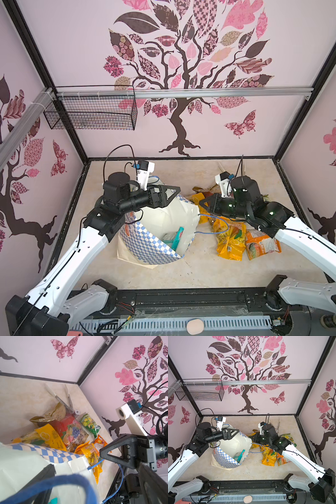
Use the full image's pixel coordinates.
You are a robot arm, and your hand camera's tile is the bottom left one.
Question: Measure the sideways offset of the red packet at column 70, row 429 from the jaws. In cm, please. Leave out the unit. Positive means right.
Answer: -11.6

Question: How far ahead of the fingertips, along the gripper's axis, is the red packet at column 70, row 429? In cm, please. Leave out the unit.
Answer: 31.8

